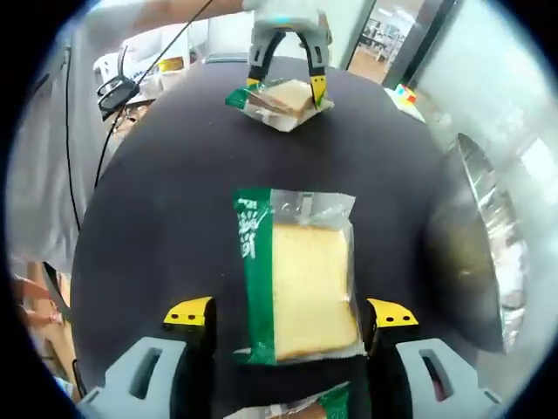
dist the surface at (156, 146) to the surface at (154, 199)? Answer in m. 0.090 m
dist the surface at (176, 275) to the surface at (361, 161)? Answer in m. 0.262 m
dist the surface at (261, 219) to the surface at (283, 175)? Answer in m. 0.077 m
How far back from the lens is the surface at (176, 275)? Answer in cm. 13.8 cm
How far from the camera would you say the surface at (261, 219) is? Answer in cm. 14.6 cm
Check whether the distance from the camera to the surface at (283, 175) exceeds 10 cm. yes
